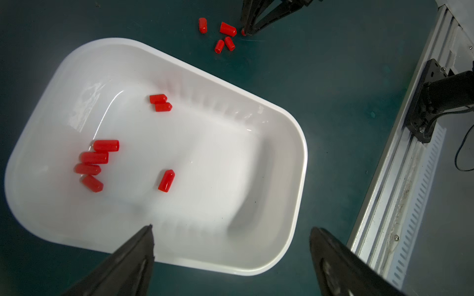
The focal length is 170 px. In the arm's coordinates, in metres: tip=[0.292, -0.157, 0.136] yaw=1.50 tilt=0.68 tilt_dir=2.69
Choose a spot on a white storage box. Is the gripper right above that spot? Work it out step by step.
White storage box: pixel (229, 142)
Going straight down, the gripper lands at: (207, 202)
Gap right in the picture ≈ 0.029 m
Gap up in the picture ≈ 0.073 m
Picture right, in the arm's axes = (cos(yaw), sin(yaw)) = (cos(1.50), sin(1.50)) = (0.071, 0.997)
Picture up, in the arm's axes = (-sin(yaw), cos(yaw)) = (-0.997, 0.071)
Move = gap right × picture right + gap up × picture up = 0.029 × (0.071, 0.997) + 0.073 × (-0.997, 0.071) = (-0.071, 0.034) m
Goal = tip + move = (0.292, -0.157) + (-0.071, 0.034) = (0.221, -0.123) m
Length of the move = √((-0.071)² + 0.034²) = 0.079 m
Lined up (within 0.02 m)? 0.079 ≥ 0.02, so no
